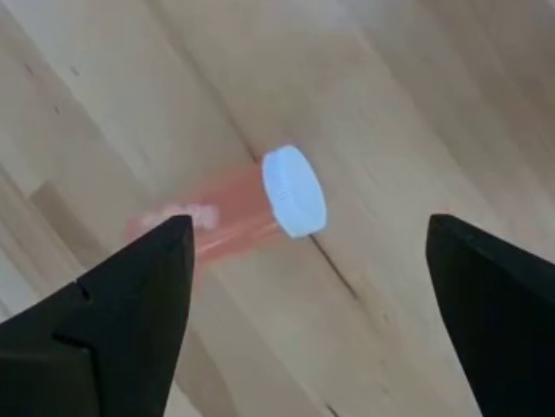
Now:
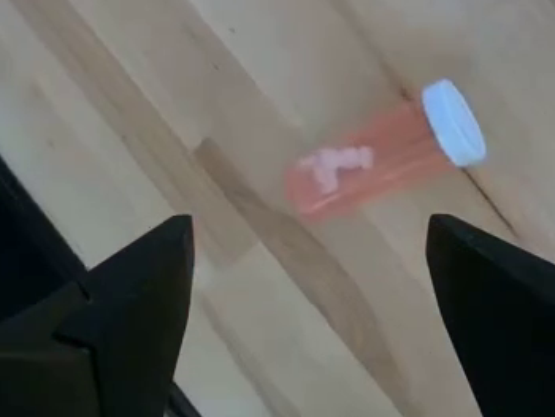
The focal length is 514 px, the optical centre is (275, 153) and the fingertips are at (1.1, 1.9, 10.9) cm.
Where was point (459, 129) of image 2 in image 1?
[298, 199]
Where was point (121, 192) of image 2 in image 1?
out of view
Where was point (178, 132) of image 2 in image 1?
[14, 175]
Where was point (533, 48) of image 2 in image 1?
[373, 118]
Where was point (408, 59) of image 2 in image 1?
[255, 118]
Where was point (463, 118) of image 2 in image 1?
[304, 185]
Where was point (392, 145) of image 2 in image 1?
[238, 206]
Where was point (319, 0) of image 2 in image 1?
[167, 50]
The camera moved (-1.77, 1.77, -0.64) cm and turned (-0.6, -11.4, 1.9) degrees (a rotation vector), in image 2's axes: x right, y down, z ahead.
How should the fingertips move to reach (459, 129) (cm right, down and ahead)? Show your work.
Match in image 1: (298, 199)
Lens distortion: small
With the camera's turn undone = (298, 199) rotated by (0.6, 11.4, -1.9) degrees = (404, 192)
Disparity in y = 192 - 129 = 63 px
Pixels from centre = 192 - 153 = 39 px
Depth = (focal length * move down - pixels from centre * move ahead) / disparity = (514 * 1.77 - 39 * (-0.64)) / 63 = (909.78 - (-24.96)) / 63 = 934.74 / 63 = 14.8 cm
Right of the camera = (x - centre x) * depth / focal length = (459 - 275) * 14.8 / 514 = 5.3 cm
Down from the camera = (y - centre y) * depth / focal length = (129 - 153) * 14.8 / 514 = -0.7 cm
From the fingertips = (right, down, depth) - fingertips = (5.3, -0.7, 14.8) - (1.1, 1.9, 10.9) = (4.2, -2.6, 3.9) cm
If I closed now, would that point be between the fingertips? no
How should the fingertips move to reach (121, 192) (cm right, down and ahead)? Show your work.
Match in image 1: out of view, so can't triangulate
Estimated depth ≈ 23.8 cm
Right of the camera = (x - centre x) * depth / focal length = (121 - 275) * 23.8 / 514 = -7.1 cm
Down from the camera = (y - centre y) * depth / focal length = (192 - 153) * 23.8 / 514 = 1.8 cm
From the fingertips = (right, down, depth) - fingertips = (-7.1, 1.8, 23.8) - (1.1, 1.9, 10.9) = (-8.2, -0.1, 12.9) cm
If I closed now, would that point be between the fingertips? no
